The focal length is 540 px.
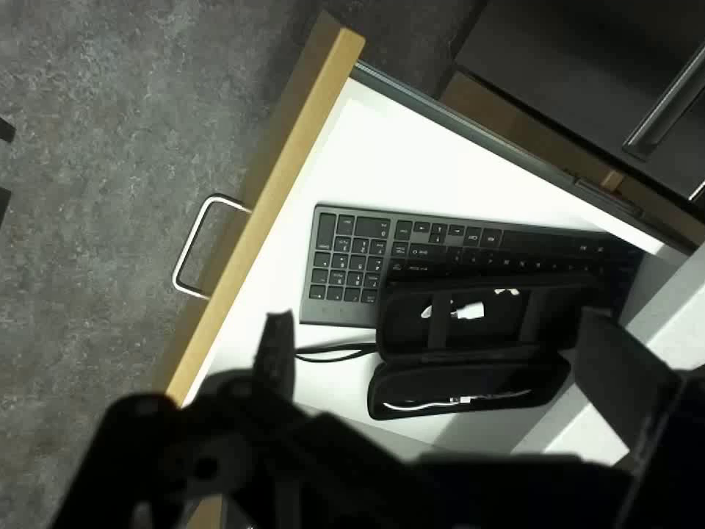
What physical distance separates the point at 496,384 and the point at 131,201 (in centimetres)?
95.9

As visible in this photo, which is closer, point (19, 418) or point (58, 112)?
point (58, 112)

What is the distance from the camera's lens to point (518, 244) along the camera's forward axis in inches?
22.42

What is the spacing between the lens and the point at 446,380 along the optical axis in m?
0.606

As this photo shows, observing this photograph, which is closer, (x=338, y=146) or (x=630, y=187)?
(x=338, y=146)

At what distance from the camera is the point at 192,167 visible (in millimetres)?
1218

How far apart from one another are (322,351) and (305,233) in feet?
0.504

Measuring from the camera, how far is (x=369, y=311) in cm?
58.6

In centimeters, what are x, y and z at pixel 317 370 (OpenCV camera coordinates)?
(-4.1, 12.4, 62.9)

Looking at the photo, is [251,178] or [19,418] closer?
[251,178]

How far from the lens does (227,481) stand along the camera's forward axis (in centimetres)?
11.6

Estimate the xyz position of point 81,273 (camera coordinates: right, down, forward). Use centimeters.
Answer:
(-66.7, 2.3, 130.1)

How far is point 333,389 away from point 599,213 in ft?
1.151

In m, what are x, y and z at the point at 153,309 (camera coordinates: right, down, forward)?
(-0.516, 0.117, 1.373)

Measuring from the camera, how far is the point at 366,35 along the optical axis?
1.134 metres

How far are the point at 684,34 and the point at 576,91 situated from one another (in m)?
0.139

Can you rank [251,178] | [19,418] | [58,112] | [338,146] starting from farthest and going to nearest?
1. [19,418]
2. [58,112]
3. [338,146]
4. [251,178]

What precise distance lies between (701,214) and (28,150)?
1229 mm

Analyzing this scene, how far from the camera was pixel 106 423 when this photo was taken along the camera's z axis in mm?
102

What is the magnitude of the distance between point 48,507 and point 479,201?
1.746m

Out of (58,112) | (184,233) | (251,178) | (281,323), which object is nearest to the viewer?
(281,323)

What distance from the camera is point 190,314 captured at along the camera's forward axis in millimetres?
518

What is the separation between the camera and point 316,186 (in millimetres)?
516
